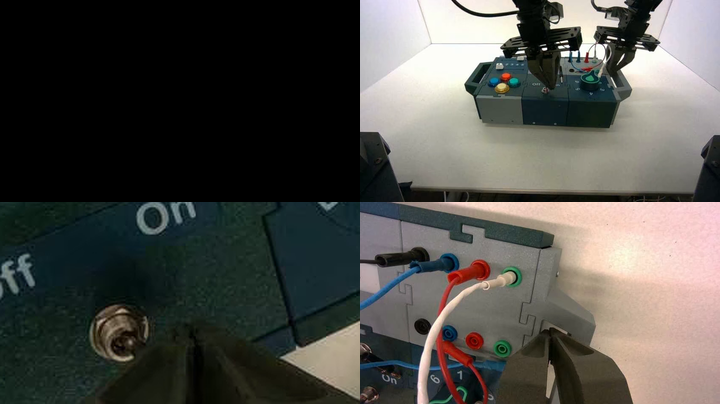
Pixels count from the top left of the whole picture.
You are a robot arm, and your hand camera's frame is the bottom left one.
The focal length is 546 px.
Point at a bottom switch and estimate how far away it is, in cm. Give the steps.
Location: (118, 331)
Edges: (102, 357), (134, 308)
Apparent size = sqrt((134 - 102)**2 + (357 - 308)**2) = 59 px
Actual size ~ 1.7 cm
Depth = focal length * actual size / apparent size = 546 * 1.7 / 59 = 15.7 cm
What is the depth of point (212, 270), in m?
0.156
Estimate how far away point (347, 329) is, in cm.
29.0
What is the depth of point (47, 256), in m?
0.142
